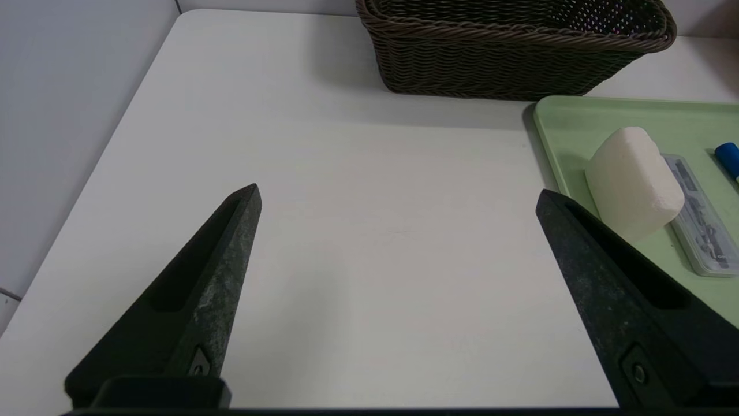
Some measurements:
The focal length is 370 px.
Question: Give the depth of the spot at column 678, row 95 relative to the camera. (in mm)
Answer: ~444 mm.

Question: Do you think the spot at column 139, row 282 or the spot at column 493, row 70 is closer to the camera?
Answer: The spot at column 139, row 282.

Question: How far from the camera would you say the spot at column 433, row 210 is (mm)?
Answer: ~327 mm.

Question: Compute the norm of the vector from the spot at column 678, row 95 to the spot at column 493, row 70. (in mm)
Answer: ~259 mm.

